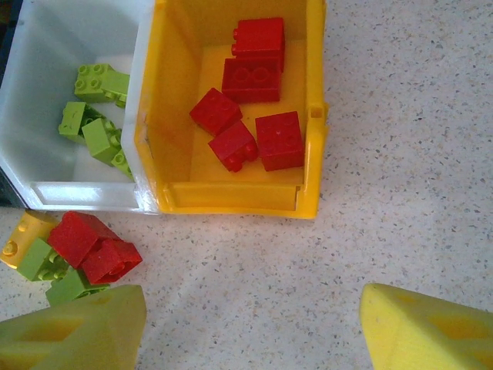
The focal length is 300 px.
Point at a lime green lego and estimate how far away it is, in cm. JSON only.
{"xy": [41, 264], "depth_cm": 24.3}
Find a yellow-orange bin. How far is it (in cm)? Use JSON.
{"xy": [190, 42], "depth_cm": 26.3}
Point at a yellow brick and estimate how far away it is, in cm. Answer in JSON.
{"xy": [36, 223], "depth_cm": 25.6}
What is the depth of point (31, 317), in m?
0.070
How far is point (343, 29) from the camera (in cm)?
27.6
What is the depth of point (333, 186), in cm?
24.5
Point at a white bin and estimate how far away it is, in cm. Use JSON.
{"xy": [62, 35], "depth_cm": 27.3}
